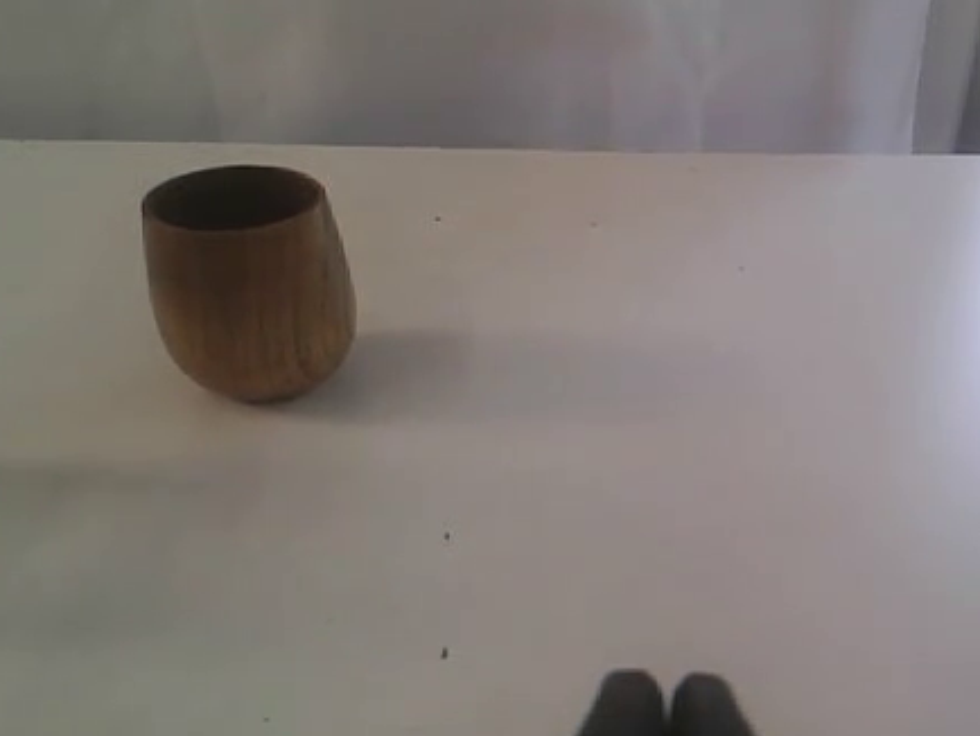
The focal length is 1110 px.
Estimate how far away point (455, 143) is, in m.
0.75
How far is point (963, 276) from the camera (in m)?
0.59
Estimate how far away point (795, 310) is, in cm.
55.0
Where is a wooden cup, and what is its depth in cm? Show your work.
Location: (251, 281)
Edge pixels: (226, 167), (273, 399)
Size in the image = √((273 − 226)² + (399 − 167)²) = 237 px
Real size ≈ 9.7 cm
Distance from the camera = focal length × real size / size in the image = 1110 × 9.7 / 237 = 45.4 cm
